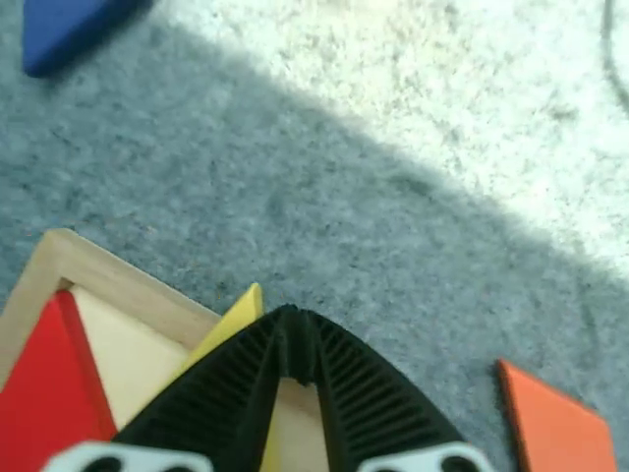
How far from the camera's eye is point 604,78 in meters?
0.125

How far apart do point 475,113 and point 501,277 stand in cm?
4.9

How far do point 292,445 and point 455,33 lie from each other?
0.124m

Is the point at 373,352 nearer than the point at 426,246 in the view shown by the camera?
Yes

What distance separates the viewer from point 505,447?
140mm

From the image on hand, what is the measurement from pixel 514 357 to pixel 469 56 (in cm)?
8.9

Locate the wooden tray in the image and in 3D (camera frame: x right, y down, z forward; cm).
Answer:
[113, 273], at (-6.0, 1.1, 12.6)

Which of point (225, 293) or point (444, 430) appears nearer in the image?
point (444, 430)

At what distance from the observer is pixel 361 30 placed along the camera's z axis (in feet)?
0.401

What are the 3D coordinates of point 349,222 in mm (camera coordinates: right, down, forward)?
(7, -4, 130)

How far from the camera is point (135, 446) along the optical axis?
7.5 centimetres

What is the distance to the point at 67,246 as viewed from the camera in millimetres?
126

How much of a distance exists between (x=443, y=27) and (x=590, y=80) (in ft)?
0.145

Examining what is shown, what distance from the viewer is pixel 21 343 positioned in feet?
0.414

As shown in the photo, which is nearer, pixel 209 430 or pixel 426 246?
pixel 209 430

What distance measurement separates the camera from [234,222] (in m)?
0.130

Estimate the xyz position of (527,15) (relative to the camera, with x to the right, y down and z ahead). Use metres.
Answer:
(0.055, -0.061, 0.122)

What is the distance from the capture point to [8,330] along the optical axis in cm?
12.6
